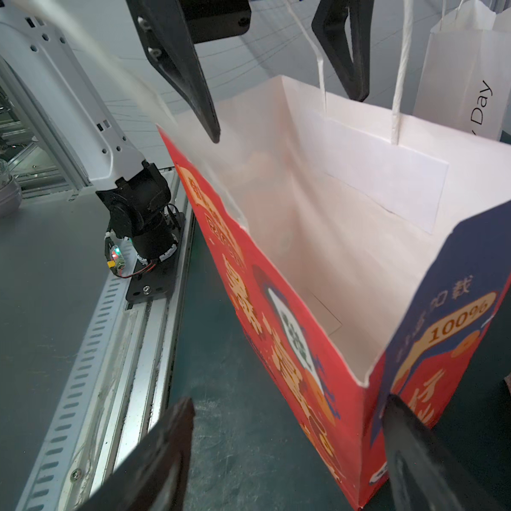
The bag seen at <476, 39>: left or right of the hand? Tell me briefly.

My answer: right.

Would the hand remain short of the bag seen at <476, 39> following a 200 mm forward move along its axis?

yes

